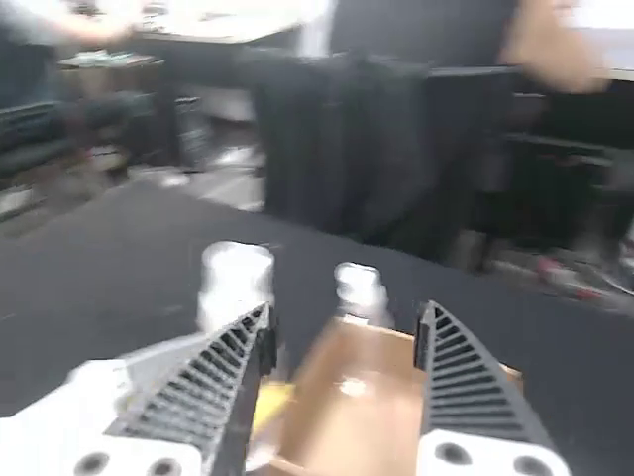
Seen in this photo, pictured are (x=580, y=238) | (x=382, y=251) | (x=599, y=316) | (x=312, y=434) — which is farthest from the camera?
(x=580, y=238)

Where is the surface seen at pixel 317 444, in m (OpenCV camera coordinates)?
(0.004, 0.169, 0.359)

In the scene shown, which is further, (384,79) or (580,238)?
(580,238)

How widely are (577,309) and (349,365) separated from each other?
0.849 feet

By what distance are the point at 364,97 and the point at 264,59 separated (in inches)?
6.92

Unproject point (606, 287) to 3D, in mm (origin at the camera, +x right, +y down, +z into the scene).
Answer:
(865, 159, 1323)

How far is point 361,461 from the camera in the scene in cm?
34.6

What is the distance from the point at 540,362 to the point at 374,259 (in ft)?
0.665

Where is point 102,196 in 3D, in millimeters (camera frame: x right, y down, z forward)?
(-315, -54, 678)

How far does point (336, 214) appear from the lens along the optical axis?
2.585ft

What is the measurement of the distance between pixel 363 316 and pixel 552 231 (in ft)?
4.380

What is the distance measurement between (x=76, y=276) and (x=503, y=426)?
1.798 feet

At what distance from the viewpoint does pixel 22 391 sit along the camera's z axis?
0.408 m

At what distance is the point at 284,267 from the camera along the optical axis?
0.530 metres

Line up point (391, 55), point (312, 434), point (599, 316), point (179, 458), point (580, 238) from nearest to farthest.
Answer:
point (179, 458) < point (312, 434) < point (599, 316) < point (391, 55) < point (580, 238)

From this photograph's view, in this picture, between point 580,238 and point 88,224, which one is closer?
point 88,224

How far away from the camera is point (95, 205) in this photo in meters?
0.658

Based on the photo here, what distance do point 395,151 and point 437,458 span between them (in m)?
0.665

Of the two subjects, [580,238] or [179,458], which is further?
[580,238]

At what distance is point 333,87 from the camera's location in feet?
2.253

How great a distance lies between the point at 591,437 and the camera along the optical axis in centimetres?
35.5

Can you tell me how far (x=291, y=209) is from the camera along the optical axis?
0.822m

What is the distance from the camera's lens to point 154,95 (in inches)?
83.86
